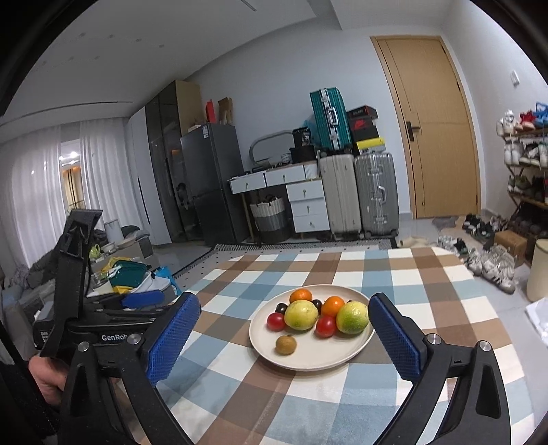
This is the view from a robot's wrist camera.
**Distance between the cream plate at (328,355) and the small brown fruit at (286,344) please
Give it in cm. No need to be exact. Return JSON.**
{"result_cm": 6}

**Compared to the small brown fruit at (286,344), how much farther from the lens is point (207,129)? Give it in cm. No need to be exact. Return JSON.**
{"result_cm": 177}

**Which is nearer to the camera, would you say: the cream plate at (328,355) or point (112,288)? Return JSON.**
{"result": "cream plate at (328,355)"}

**Say which is nearer to the lens: point (422,104) or point (387,253). Return JSON.**
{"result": "point (387,253)"}

**what is distance of point (270,201) to the camera
Give it in cm. No need to be exact. Return JSON.**
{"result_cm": 220}

**I need to know: is point (434,226) nearer the camera than point (372,351) is? Return JSON.**
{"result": false}

